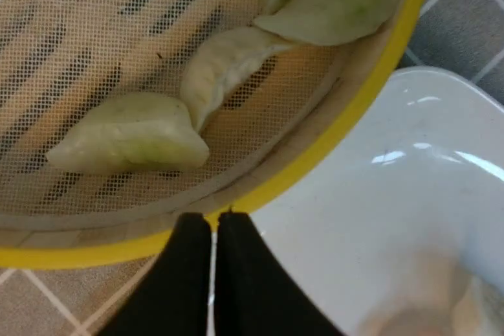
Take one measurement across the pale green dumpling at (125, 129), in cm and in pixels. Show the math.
Actual size ≈ 2.9 cm
Opposite edges: (124, 94), (128, 170)
Apparent size = √((128 - 124)² + (170 - 94)²) = 76 px
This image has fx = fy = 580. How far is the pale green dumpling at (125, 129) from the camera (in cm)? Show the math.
Distance = focal length · actual size / apparent size = 580 · 2.9 / 76 = 22.1 cm
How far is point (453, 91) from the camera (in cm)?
23.3
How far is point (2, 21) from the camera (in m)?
0.220
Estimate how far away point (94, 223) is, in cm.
22.0
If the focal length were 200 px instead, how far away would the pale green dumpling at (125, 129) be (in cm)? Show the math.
Distance = focal length · actual size / apparent size = 200 · 2.9 / 76 = 7.6 cm
